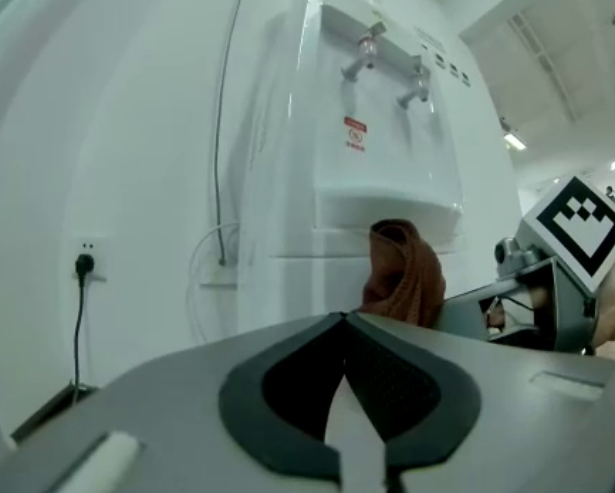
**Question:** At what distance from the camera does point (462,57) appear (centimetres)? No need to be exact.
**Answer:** About 89 centimetres

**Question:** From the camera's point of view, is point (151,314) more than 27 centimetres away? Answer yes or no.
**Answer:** Yes

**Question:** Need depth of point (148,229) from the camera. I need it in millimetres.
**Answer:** About 388 millimetres

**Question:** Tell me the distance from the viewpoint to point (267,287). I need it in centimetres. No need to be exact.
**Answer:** About 18 centimetres

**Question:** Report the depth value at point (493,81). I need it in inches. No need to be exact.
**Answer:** About 83 inches

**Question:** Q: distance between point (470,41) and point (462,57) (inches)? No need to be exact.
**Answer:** About 19 inches

